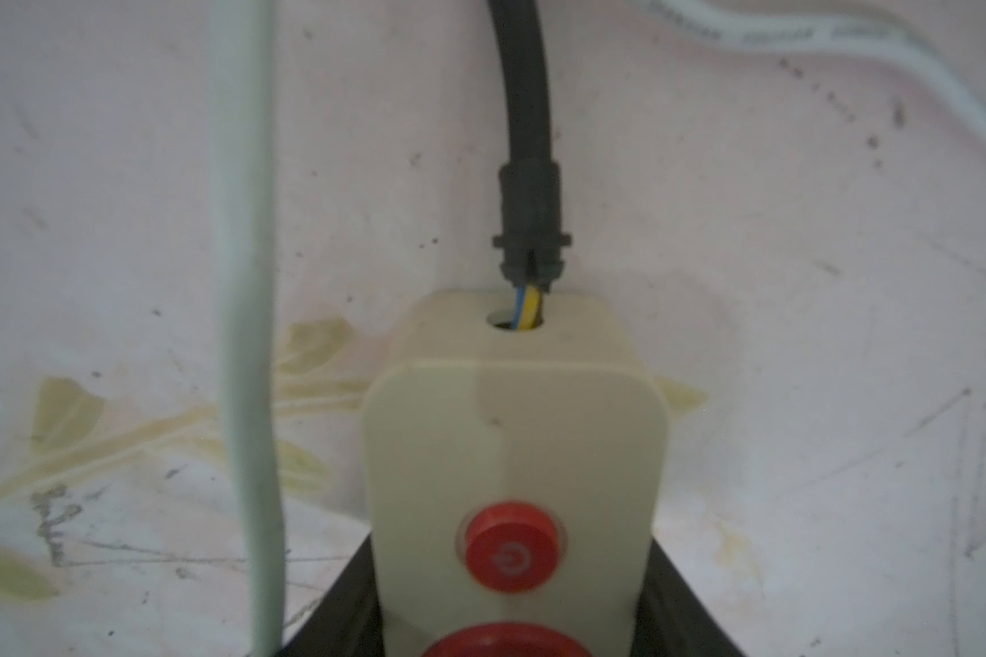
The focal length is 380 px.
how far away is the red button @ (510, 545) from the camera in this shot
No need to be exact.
About 7 centimetres
